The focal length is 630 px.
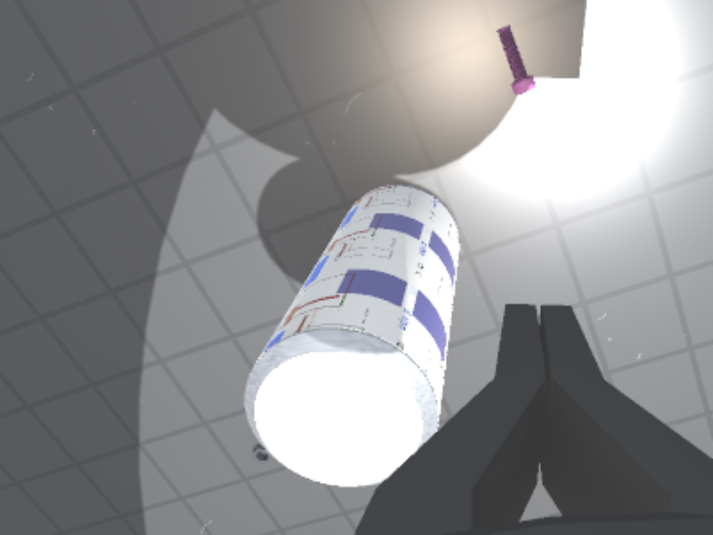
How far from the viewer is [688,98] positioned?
239mm

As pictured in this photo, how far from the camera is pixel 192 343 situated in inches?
13.23

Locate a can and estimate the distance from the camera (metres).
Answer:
(361, 345), 0.161 metres

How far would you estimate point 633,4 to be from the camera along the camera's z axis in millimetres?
230

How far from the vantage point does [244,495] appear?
0.375 metres

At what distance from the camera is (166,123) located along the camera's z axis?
0.290 meters

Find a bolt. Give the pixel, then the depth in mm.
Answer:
[516,63], 242 mm

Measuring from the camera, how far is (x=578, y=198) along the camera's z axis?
0.868 feet

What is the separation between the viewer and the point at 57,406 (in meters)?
0.369
